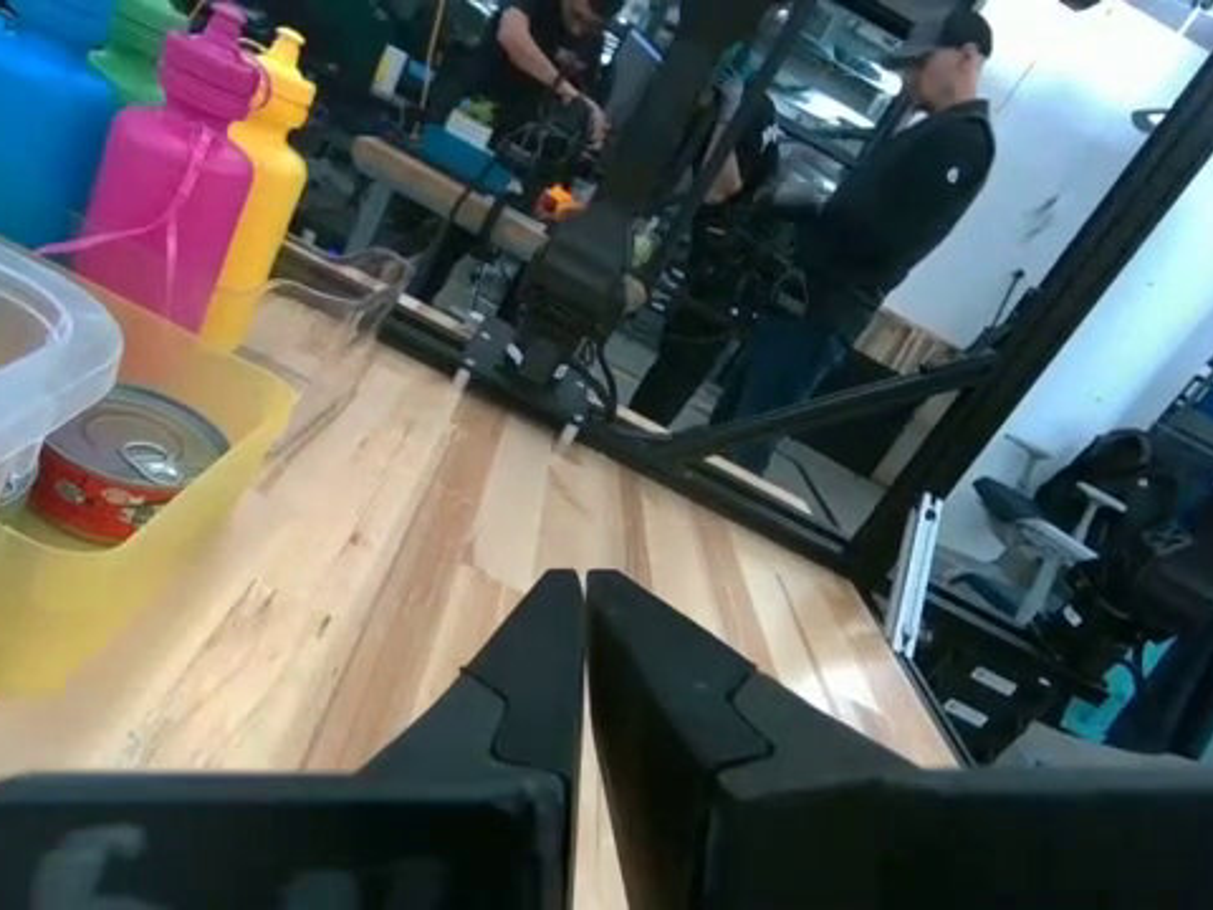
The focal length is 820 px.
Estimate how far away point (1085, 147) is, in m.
4.73
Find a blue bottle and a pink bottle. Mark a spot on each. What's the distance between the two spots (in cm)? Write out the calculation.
Blue bottle: at (18, 89), depth: about 40.3 cm
Pink bottle: at (175, 173), depth: about 40.5 cm
Gap in the image plane: about 8.8 cm
Depth gap = 40.5 - 40.3 = 0.2 cm
Straight-line distance = sqrt(gap in the image plane^2 + depth gap^2) = sqrt(8.8^2 + 0.2^2) = 8.8 cm
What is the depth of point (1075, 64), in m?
4.61
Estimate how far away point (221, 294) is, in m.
0.47
